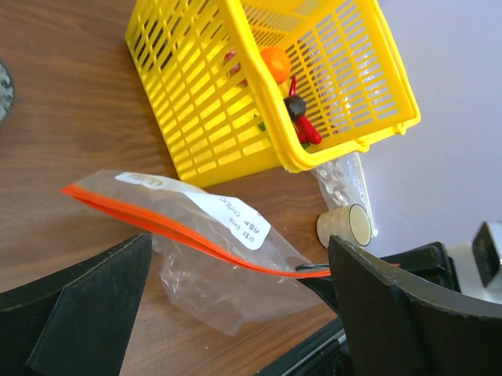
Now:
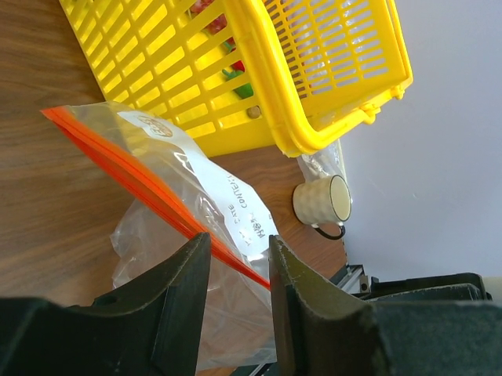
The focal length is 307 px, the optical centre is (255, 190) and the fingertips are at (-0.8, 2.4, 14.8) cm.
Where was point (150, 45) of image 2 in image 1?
[198, 98]
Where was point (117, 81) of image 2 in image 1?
[173, 124]
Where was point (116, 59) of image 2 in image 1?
[173, 109]
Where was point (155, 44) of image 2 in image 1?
[201, 97]
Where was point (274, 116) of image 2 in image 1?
[278, 143]
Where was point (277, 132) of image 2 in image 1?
[281, 155]
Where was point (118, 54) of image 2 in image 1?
[175, 105]
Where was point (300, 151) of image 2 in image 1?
[298, 168]
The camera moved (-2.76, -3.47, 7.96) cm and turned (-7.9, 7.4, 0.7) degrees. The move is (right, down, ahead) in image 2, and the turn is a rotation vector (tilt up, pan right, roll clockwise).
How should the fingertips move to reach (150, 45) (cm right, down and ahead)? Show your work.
In image 1: (198, 98)
Lens distortion: small
Corrected for the turn = (198, 98) rotated by (7.9, -7.4, -0.7) degrees = (150, 46)
Parallax in y = 46 - 45 = 1 px, too small to triangulate
Estimated depth ≈ 26.0 cm
Right of the camera ≈ -9.1 cm
Down from the camera ≈ -12.5 cm
Offset = (right, down, depth) - fingertips = (-9.1, -12.5, 26.0) - (-0.8, 2.4, 14.8) = (-8.3, -14.9, 11.2) cm
Would closing now pinch that exact spot? no
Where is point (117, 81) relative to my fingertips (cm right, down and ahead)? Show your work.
In image 1: (173, 124)
Lens distortion: small
Corrected for the turn = (173, 124) rotated by (7.9, -7.4, -0.7) degrees = (123, 75)
Parallax in x = 123 - 117 = 6 px, too small to triangulate
Estimated depth ≈ 30.6 cm
Right of the camera ≈ -14.0 cm
Down from the camera ≈ -11.0 cm
Offset = (right, down, depth) - fingertips = (-14.0, -11.0, 30.6) - (-0.8, 2.4, 14.8) = (-13.2, -13.4, 15.8) cm
Would closing now pinch that exact spot? no
